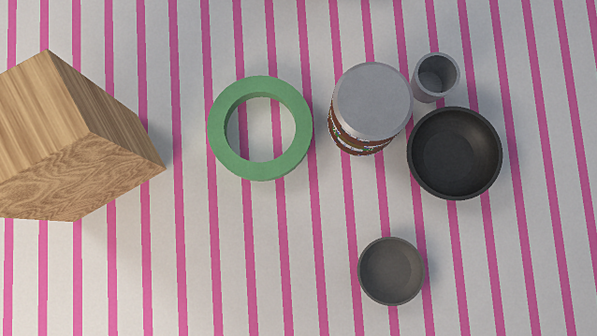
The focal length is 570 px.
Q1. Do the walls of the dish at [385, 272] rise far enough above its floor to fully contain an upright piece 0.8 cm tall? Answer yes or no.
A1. Yes

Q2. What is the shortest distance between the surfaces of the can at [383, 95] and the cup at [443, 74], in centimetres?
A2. 2.4 cm

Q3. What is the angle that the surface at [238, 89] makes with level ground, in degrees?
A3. 0°

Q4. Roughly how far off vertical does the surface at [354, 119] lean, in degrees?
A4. 90°

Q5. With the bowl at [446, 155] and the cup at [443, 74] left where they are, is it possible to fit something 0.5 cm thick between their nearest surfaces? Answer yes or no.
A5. Yes

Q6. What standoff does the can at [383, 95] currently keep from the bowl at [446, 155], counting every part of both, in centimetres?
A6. 1.4 cm

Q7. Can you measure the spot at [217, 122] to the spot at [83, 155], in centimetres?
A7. 18.8 cm

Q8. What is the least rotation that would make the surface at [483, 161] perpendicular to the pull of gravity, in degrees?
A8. 38°

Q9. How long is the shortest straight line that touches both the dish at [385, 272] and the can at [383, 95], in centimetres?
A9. 8.7 cm

